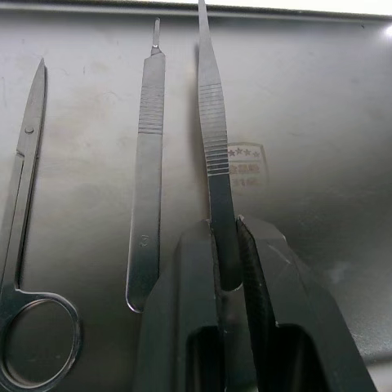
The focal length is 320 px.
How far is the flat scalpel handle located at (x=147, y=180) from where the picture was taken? 11.6 centimeters, roughly.
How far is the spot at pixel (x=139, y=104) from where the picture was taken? 13.1 centimeters, roughly.
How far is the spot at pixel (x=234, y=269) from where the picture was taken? 9.7 centimeters, roughly.
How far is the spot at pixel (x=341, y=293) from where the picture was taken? 10.4 centimeters, roughly.
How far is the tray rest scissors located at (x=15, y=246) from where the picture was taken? 10.0 centimeters, roughly.
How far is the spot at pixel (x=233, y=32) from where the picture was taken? 16.0 centimeters, roughly.
